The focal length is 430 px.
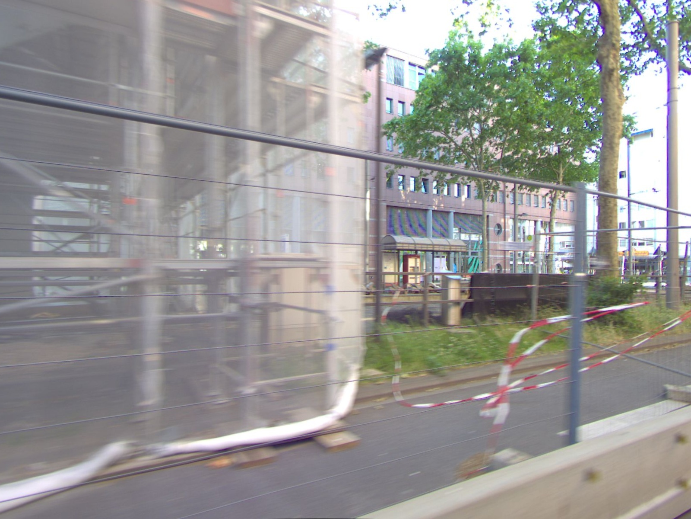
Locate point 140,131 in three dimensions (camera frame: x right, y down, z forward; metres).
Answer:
(-1.52, -0.91, 3.08)

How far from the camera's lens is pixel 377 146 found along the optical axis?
1976mm

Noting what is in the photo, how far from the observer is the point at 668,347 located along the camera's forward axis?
313 inches

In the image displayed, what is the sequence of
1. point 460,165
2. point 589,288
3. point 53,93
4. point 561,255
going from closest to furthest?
point 53,93 < point 460,165 < point 561,255 < point 589,288

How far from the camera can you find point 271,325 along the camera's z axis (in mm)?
5859

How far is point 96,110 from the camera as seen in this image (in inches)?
114

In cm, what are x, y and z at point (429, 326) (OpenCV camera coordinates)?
(146, 112, 748)

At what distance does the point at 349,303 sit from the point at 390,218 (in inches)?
1302

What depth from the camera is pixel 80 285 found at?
286cm

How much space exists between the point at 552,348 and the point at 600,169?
4.46 m

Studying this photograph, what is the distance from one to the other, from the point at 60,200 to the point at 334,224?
2624 mm

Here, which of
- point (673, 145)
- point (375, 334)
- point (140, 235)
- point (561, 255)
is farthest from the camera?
point (673, 145)

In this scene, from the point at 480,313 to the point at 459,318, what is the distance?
401 millimetres

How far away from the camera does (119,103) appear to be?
140 cm

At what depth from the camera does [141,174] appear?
3094 millimetres

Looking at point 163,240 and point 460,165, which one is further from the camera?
point 163,240

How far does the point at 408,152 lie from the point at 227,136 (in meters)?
1.85

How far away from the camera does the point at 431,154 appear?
2.09 meters

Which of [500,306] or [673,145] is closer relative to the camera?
[500,306]

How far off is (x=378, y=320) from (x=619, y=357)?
3906mm

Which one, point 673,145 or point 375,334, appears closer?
point 375,334

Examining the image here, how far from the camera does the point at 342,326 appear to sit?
5011 mm

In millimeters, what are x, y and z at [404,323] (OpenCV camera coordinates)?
(982, 1051, 7269)
